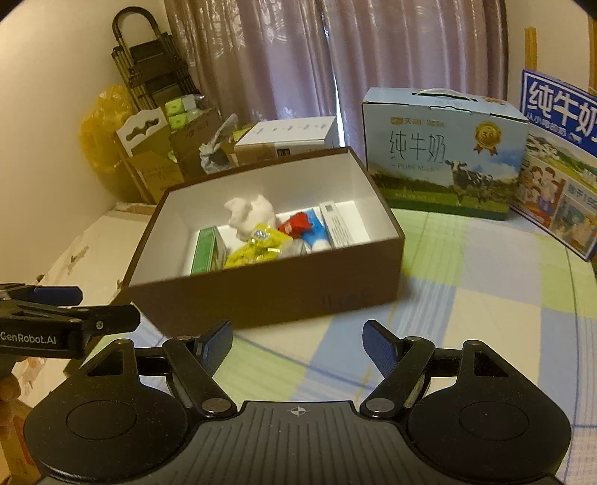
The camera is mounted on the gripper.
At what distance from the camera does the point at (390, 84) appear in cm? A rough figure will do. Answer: 111
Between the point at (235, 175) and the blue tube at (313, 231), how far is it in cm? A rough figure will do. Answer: 17
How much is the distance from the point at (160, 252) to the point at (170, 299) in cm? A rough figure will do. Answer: 14
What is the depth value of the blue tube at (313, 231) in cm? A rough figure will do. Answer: 46
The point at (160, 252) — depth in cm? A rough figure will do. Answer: 41
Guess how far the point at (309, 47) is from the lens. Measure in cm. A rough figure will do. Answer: 110
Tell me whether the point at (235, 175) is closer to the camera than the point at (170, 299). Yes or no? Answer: No
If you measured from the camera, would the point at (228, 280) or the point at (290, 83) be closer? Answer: point at (228, 280)
